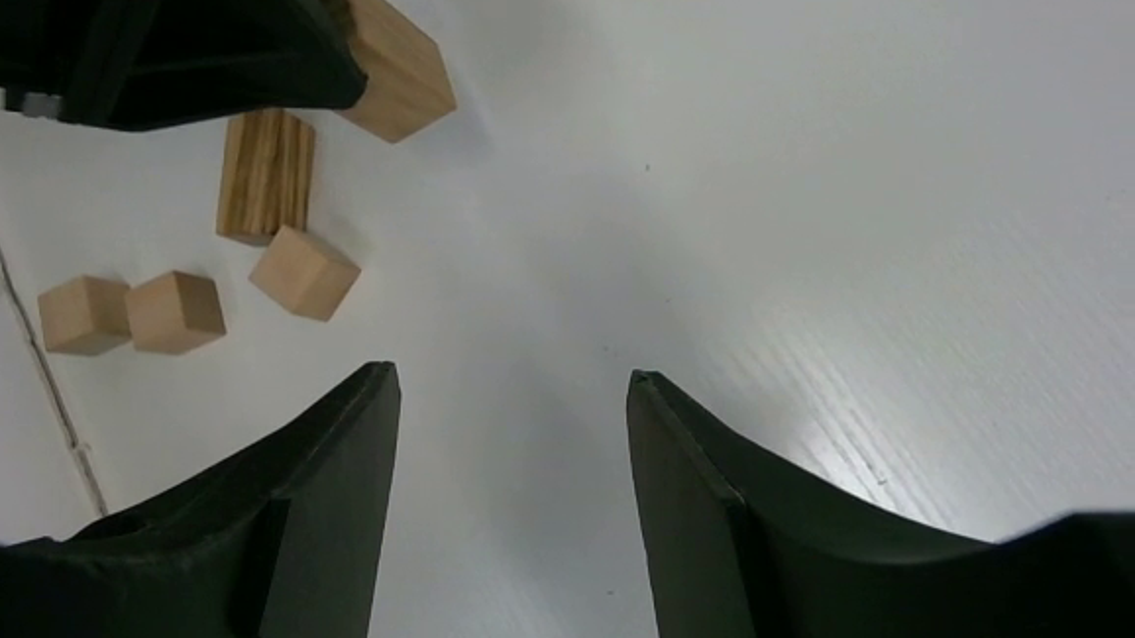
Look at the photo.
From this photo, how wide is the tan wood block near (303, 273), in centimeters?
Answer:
3.9
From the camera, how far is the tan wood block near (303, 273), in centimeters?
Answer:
33.3
